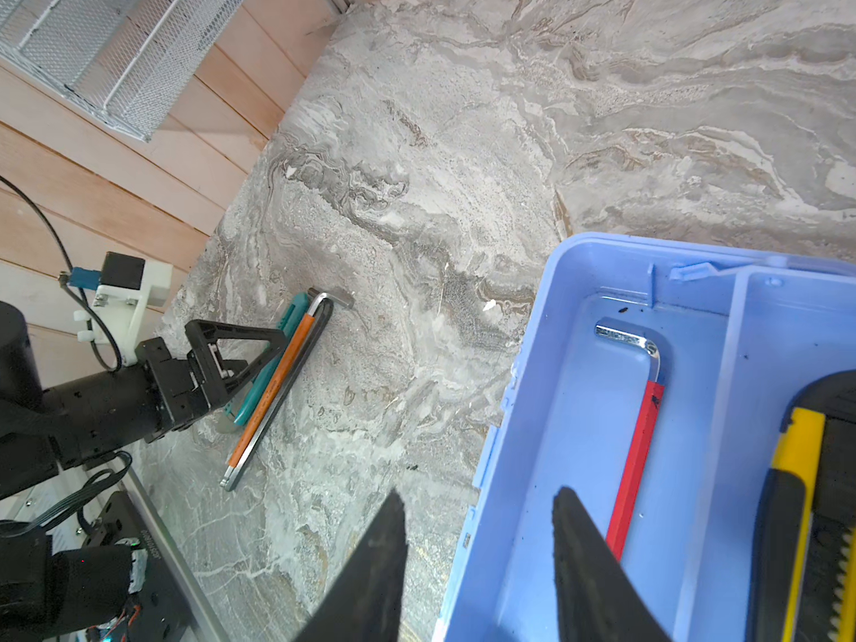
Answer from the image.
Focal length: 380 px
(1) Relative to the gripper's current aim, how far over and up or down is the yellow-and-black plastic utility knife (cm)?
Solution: 12.8 centimetres to the right, 3.4 centimetres down
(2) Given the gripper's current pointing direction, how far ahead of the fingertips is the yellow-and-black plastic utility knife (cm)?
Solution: 2.1 centimetres
